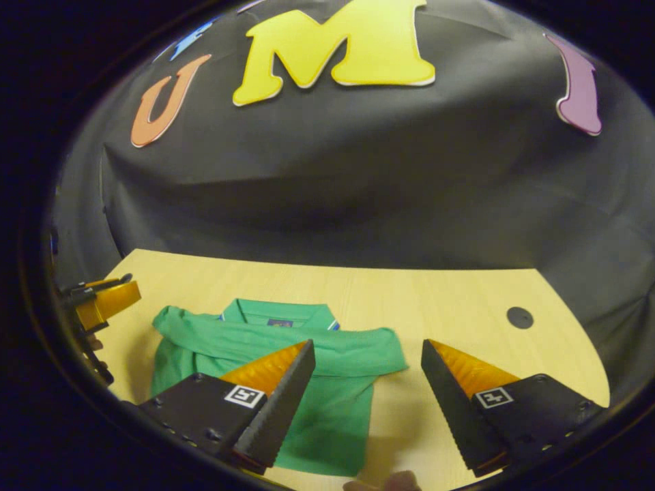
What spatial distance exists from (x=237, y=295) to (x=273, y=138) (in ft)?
0.956

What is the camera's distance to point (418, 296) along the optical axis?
30.4 cm

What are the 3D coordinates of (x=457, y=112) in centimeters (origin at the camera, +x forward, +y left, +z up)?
(21.3, -16.9, 22.0)

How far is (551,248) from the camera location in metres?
0.276

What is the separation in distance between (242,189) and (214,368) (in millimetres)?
333

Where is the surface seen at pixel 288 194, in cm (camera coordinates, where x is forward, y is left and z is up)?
(36.7, 7.0, 9.9)

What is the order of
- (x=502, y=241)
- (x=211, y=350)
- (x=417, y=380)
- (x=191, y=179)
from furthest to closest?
(x=191, y=179) → (x=502, y=241) → (x=211, y=350) → (x=417, y=380)

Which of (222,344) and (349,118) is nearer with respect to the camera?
(222,344)

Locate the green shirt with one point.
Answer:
(314, 381)

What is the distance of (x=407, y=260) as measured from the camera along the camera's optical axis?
0.390m

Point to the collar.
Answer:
(280, 316)

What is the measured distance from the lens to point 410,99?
0.225 m

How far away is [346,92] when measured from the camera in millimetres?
245

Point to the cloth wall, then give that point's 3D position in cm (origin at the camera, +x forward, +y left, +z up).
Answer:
[409,191], at (31.7, -12.5, 9.8)

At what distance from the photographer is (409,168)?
0.294m

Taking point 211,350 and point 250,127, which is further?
point 250,127

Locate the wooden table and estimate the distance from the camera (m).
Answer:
[422, 299], 0.299 m

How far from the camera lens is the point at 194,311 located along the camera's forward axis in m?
0.292

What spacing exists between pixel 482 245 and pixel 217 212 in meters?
0.537

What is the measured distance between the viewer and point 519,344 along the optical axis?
0.603ft

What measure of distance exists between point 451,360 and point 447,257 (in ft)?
1.041
